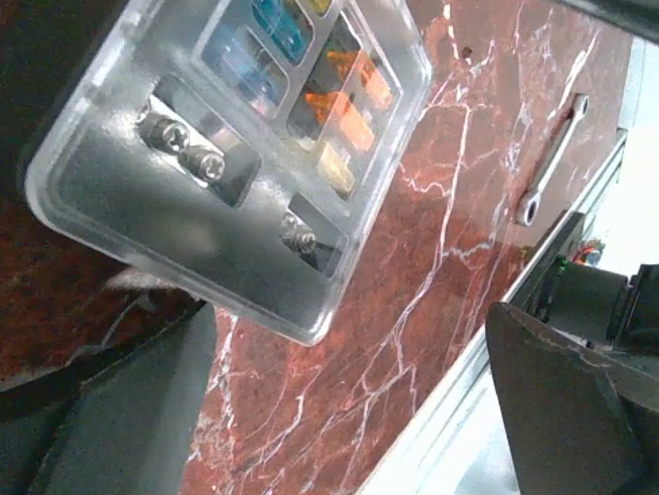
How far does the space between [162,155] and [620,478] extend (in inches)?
3.36

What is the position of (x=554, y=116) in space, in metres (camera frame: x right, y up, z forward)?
(0.163, 0.094, 0.372)

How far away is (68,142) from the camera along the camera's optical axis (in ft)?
0.244

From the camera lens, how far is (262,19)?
0.095 metres

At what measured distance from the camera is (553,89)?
353mm

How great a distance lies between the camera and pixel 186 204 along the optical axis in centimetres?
9.3

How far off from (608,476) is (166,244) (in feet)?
0.262

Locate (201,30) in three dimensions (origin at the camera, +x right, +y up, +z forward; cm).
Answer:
(-2.1, 3.5, 8.6)

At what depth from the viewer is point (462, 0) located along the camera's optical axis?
0.223 meters

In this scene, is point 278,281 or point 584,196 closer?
point 278,281

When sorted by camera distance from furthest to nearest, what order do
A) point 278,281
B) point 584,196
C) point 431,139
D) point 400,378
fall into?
point 584,196 → point 400,378 → point 431,139 → point 278,281

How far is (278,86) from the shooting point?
0.338ft

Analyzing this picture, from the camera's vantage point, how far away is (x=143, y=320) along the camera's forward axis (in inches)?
5.35

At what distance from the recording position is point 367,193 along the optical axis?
0.139 meters

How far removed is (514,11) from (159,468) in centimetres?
26.5

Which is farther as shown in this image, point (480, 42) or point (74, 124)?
point (480, 42)

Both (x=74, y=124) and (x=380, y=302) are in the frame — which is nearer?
(x=74, y=124)

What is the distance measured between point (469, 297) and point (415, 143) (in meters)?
0.139

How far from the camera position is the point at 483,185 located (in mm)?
297

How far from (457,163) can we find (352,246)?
5.52 inches

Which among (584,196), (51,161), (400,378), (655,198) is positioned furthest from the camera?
(655,198)

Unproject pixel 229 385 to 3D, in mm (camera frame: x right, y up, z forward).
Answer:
(-32, -44, 169)

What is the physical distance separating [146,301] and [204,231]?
1.84 inches
